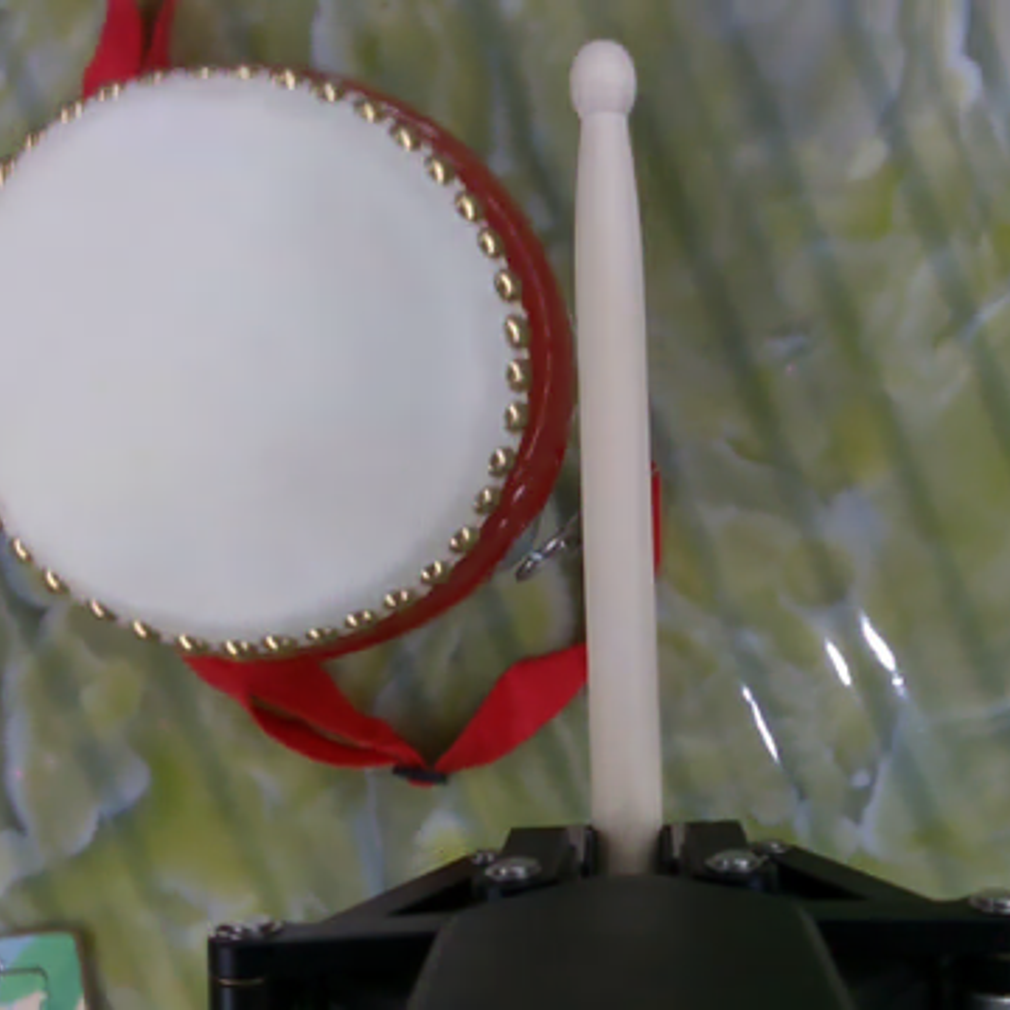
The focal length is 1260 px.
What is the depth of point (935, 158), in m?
0.452
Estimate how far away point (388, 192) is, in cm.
34.6
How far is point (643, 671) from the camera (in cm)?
17.4
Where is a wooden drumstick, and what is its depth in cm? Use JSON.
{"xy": [618, 756], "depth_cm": 17.1}
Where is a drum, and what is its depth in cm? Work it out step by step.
Location: (259, 352)
Opposite edges: (256, 68), (256, 657)
Span in the image = 657 - 68 = 589 px
Physical span ~ 16.3 cm
Depth = focal length * physical span / span in the image = 1260 * 16.3 / 589 = 34.9 cm
